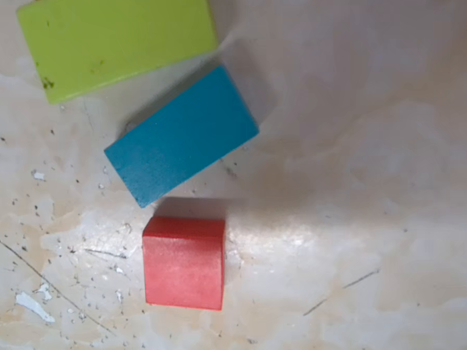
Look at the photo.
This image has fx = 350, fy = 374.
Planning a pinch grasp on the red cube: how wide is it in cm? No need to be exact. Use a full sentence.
In reality, the red cube is 3 centimetres wide.

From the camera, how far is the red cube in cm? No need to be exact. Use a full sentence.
The z-distance from the camera to the red cube is 13 centimetres.

